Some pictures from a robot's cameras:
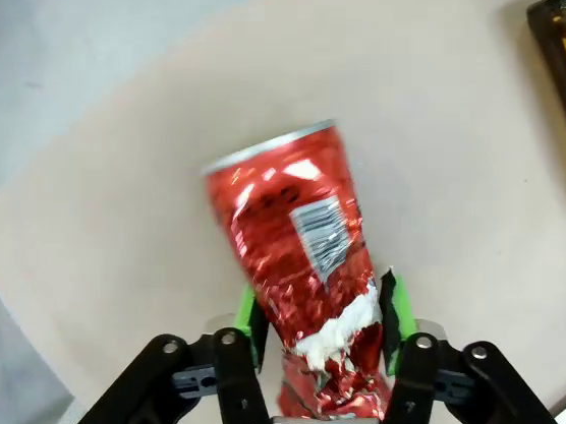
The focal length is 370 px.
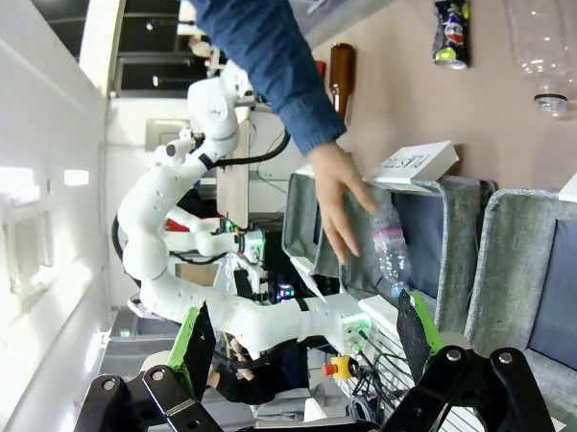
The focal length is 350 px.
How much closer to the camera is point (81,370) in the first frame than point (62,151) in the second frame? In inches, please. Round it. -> 120 inches
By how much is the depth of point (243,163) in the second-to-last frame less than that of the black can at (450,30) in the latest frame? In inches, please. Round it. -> 11 inches
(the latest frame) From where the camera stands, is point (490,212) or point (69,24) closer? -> point (490,212)
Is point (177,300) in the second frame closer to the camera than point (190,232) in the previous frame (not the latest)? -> no
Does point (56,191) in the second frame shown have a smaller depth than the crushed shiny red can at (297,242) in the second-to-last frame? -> no
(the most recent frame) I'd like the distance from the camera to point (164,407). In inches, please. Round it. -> about 3 inches
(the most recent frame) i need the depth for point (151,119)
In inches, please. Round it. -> about 213 inches
